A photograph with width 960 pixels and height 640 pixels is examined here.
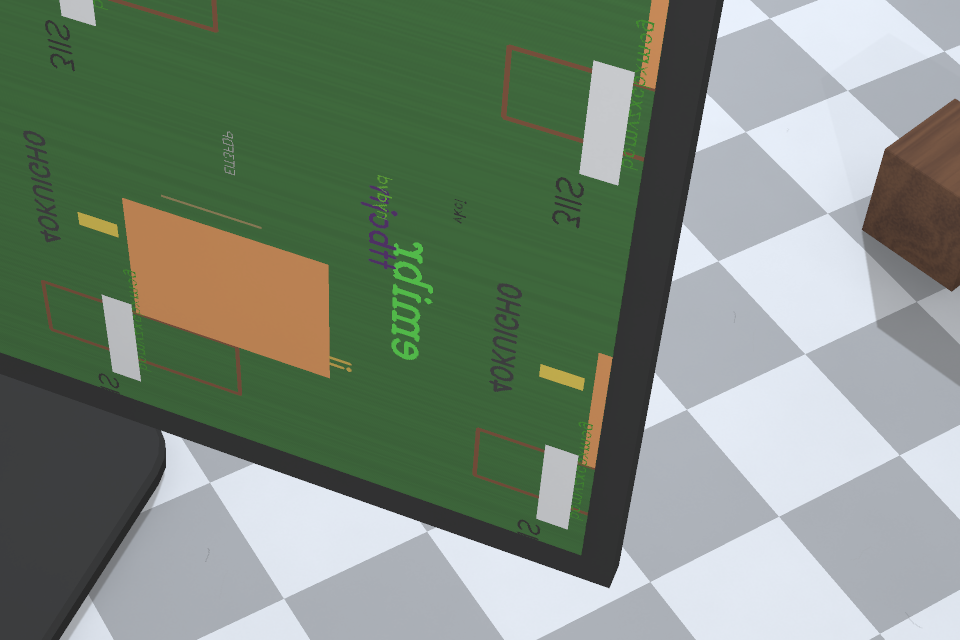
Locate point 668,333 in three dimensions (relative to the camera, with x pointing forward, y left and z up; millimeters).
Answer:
(746, -74, -5)

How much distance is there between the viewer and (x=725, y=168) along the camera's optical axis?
811mm

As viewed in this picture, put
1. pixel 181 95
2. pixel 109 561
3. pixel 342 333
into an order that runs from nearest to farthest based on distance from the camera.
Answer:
1. pixel 181 95
2. pixel 342 333
3. pixel 109 561

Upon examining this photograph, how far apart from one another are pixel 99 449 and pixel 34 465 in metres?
0.023

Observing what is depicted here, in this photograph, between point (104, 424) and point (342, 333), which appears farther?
point (104, 424)

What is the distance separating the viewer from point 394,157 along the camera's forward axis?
424 mm

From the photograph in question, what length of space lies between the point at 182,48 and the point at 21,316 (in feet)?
0.426

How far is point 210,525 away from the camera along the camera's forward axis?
0.673 metres

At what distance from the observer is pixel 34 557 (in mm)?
649

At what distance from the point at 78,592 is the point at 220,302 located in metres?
0.197

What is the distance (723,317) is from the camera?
753 mm

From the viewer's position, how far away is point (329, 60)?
41.0 cm

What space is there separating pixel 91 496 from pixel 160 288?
0.649 feet

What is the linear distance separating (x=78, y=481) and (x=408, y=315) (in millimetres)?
252

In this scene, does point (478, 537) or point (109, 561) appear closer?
point (478, 537)

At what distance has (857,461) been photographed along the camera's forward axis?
2.323ft

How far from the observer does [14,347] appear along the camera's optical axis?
21.07 inches

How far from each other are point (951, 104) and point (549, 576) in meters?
0.269

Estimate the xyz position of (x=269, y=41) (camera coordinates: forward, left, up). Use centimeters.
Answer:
(41.3, 4.6, 6.1)

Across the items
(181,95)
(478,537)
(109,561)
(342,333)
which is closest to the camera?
(181,95)

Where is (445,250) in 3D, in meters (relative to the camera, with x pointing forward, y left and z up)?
(0.439, 0.008, 0.016)

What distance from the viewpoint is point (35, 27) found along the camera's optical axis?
438mm
